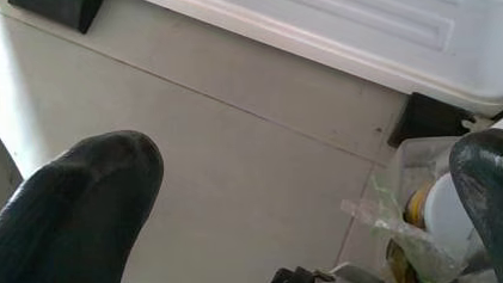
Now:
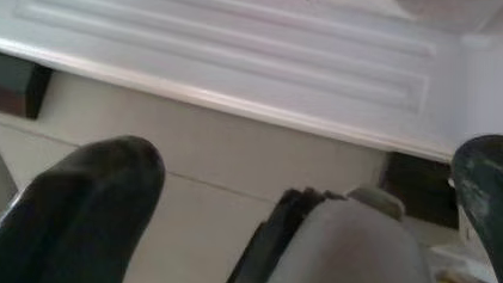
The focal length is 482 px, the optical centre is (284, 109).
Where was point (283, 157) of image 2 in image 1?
[310, 92]
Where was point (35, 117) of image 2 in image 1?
[85, 31]
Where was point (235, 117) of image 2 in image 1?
[270, 52]
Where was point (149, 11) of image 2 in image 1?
out of view
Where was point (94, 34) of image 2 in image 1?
out of view
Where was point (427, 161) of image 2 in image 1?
[443, 104]
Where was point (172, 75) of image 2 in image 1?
out of view
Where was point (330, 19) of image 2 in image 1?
out of view
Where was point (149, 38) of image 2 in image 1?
out of view
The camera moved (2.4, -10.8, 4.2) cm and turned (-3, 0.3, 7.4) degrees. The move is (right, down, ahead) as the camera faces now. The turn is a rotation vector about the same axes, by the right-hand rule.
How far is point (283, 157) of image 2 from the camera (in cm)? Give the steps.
Match in image 1: (310, 92)
Lens distortion: small
Without the rotation = (310, 92) rotated by (3, -0.3, -7.4) degrees = (304, 64)
Shift in y = 64 - 157 = -93 px
Pixels from centre = 64 - 109 = -45 px
Depth = (focal length · move down - pixels from centre · move ahead) / shift = (482 · (-10.8) - (-45) · 4.2) / (-93) = (-5205.6 - (-189)) / (-93) = -5016.6 / (-93) = 53.9 cm
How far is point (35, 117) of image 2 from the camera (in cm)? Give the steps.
Match in image 1: (85, 31)
Lens distortion: small
Without the rotation = (85, 31) rotated by (3, -0.3, -7.4) degrees = (70, 32)
Shift in y = 32 - 117 = -85 px
Pixels from centre = 32 - 109 = -77 px
Depth = (focal length · move down - pixels from centre · move ahead) / shift = (482 · (-10.8) - (-77) · 4.2) / (-85) = (-5205.6 - (-323.4)) / (-85) = -4882.2 / (-85) = 57.4 cm
